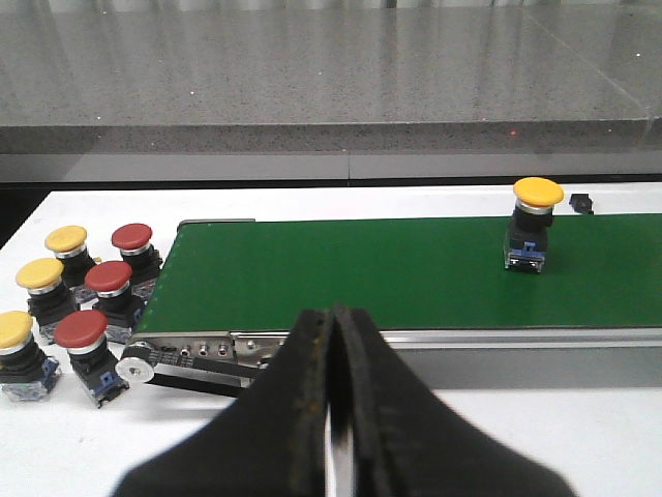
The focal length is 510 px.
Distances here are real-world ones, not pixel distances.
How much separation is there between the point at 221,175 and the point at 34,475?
16.57 inches

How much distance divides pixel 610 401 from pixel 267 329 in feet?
0.930

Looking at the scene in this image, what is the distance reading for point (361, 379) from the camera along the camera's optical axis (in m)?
0.085

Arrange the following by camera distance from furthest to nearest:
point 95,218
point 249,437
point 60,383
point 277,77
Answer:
1. point 277,77
2. point 95,218
3. point 60,383
4. point 249,437

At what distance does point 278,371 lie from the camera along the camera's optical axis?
86mm

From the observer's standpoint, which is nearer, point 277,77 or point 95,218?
point 95,218

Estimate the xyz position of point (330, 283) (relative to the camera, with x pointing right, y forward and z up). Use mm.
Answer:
(-1, 436, -50)

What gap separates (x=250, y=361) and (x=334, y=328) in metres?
0.311

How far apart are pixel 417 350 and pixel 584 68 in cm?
59.1

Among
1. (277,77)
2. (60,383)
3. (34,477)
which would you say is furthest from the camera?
(277,77)

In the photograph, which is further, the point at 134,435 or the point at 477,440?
the point at 134,435

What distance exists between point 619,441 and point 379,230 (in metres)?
0.258

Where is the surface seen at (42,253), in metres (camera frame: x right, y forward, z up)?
(-0.338, 0.598, -0.032)

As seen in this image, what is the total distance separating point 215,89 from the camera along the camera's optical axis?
75.4 centimetres

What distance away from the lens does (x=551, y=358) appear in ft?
1.482

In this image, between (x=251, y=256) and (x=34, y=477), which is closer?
(x=34, y=477)

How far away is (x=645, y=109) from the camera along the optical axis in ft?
2.109

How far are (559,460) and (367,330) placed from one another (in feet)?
1.143

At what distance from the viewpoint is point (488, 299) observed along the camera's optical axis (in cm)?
41.2

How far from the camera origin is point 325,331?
0.340 feet

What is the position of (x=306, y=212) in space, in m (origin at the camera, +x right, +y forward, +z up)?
(-0.033, 0.655, 0.016)

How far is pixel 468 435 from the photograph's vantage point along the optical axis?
0.221 feet

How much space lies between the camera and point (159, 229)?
63.2 cm
